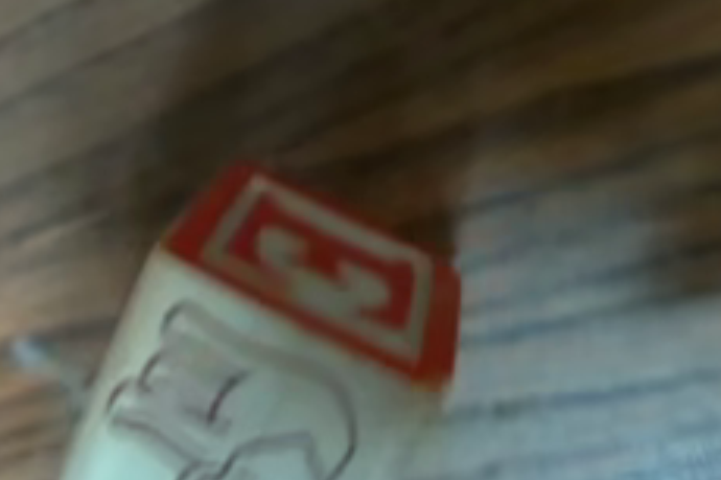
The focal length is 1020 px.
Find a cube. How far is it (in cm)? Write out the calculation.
Position in the image: (268, 400)
Opposite edges: (124, 320), (402, 464)
Apparent size = sqrt((402 - 124)^2 + (464 - 320)^2) = 313 px
Physical size ≈ 2.8 cm
Depth = focal length * physical size / apparent size = 1020 * 2.8 / 313 = 9.1 cm
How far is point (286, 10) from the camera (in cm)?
11.3
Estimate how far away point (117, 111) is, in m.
0.119
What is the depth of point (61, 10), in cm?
11.7
